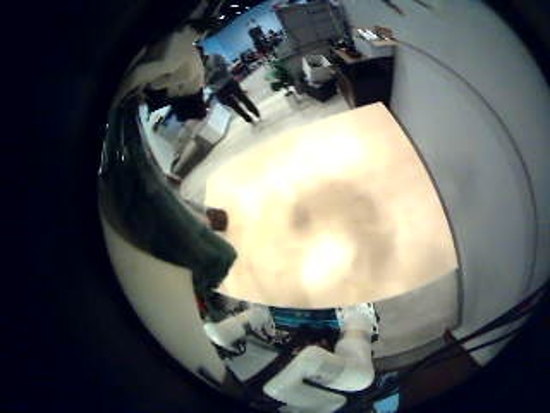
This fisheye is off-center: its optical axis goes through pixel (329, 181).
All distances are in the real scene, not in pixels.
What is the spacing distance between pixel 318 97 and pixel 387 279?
6.592 feet

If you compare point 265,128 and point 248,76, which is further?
point 248,76

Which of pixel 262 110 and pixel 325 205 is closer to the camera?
pixel 325 205

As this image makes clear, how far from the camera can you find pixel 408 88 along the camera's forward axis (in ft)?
2.727

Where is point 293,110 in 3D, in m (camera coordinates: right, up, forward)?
(-0.579, 1.107, 1.815)

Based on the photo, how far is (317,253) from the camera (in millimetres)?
399

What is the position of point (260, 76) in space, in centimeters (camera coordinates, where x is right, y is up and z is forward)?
(-206.6, 312.0, 281.8)

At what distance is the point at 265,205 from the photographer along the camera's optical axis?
0.508 metres

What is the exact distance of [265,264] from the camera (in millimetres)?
424

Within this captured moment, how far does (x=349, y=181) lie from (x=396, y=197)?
0.552 feet

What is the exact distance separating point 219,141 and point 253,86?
1.872 m

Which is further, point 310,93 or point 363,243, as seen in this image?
point 310,93

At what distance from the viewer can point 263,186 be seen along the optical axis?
1.779 feet

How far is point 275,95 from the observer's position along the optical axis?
2164 millimetres

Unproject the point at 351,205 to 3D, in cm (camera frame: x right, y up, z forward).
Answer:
(7.2, -8.0, 42.7)

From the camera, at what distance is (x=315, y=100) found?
177.7 centimetres

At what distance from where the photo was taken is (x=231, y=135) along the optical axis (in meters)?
2.094

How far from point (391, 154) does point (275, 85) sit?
68.91 inches

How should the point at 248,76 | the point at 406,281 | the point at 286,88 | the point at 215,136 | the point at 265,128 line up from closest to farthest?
1. the point at 406,281
2. the point at 286,88
3. the point at 265,128
4. the point at 215,136
5. the point at 248,76

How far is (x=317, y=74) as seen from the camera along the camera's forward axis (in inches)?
51.97

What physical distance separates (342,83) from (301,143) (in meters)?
1.255

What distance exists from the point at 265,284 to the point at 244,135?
2.341 m

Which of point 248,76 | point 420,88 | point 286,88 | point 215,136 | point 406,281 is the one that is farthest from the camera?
point 248,76
